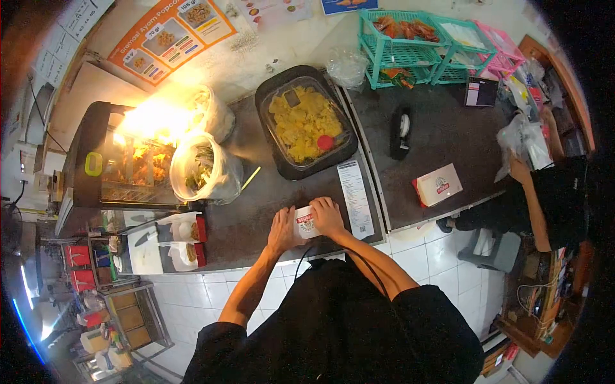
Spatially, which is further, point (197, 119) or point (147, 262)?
point (147, 262)

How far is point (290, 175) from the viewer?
0.760 m

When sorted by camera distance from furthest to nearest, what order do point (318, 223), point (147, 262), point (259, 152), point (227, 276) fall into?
point (227, 276), point (147, 262), point (259, 152), point (318, 223)

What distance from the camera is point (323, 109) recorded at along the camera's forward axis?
0.701 metres

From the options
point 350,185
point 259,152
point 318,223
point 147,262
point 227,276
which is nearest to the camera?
point 318,223

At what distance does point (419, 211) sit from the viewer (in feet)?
2.093

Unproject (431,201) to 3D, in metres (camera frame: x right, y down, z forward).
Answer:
(0.449, 0.009, 0.568)

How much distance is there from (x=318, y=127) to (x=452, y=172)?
0.543m

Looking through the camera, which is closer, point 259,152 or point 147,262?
point 259,152

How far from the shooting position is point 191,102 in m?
0.645

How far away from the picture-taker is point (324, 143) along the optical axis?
0.698m

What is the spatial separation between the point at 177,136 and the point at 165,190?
0.273m

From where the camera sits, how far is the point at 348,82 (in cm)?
63.4

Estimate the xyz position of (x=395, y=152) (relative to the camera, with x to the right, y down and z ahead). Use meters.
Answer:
(0.368, -0.178, 0.681)

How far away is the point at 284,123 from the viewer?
0.746 m

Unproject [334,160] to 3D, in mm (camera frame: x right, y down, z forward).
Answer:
(128, -141, 708)

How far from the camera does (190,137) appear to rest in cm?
68.1

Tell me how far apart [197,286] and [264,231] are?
5.235ft

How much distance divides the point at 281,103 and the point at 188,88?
1.333 ft

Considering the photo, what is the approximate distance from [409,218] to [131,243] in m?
1.704

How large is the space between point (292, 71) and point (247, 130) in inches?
13.29

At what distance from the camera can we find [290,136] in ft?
2.418

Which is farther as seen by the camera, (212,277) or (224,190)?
(212,277)
